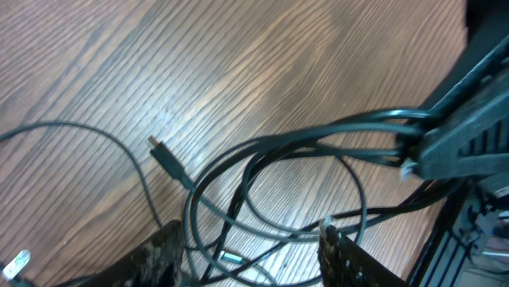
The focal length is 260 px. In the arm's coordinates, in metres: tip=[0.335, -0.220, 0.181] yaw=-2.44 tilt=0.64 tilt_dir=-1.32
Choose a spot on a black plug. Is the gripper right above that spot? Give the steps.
Black plug: pixel (161, 154)
Where the gripper would land: (200, 193)
Offset right in the picture: about -0.040 m
Offset up in the picture: about 0.041 m
Picture right, in the arm's axes = (cos(yaw), sin(yaw)) = (cos(-2.44), sin(-2.44)) = (-0.764, -0.645)
Picture up, in the arm's axes = (-sin(yaw), cos(yaw)) = (0.645, -0.764)
Move = offset right * picture right + offset up * picture up = -0.040 * (-0.764, -0.645) + 0.041 * (0.645, -0.764) = (0.057, -0.006) m
Goal = tip + move = (0.335, -0.220) + (0.057, -0.006) = (0.392, -0.226) m
Length of the move = sqrt(0.057^2 + (-0.006)^2) = 0.057 m
Lined up (within 0.02 m)? 0.057 >= 0.02, so no
